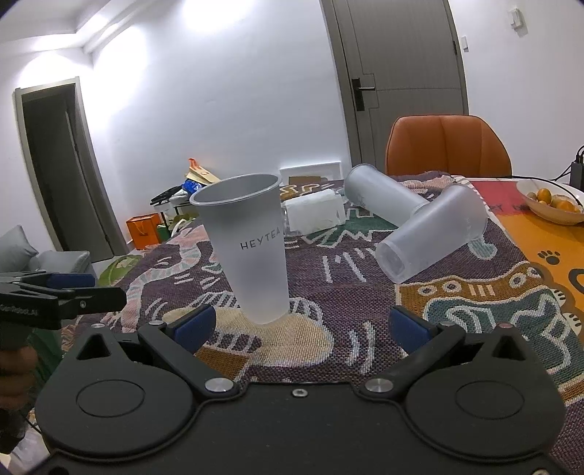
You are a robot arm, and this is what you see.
Operator: Which is further off, pixel (158, 59) or pixel (148, 427)?
Robot: pixel (158, 59)
Operator: How far would I have to move to get from pixel (453, 150) to pixel (237, 133) in a straight line? (in cm)
Robot: 156.3 centimeters
Operator: Looking at this photo, is pixel (361, 45) farther from the camera than pixel (237, 133)? Yes or no?
Robot: no
Operator: Tell me how much more distant pixel (476, 64) is than pixel (453, 150). (in cm)
Robot: 28.3 centimeters
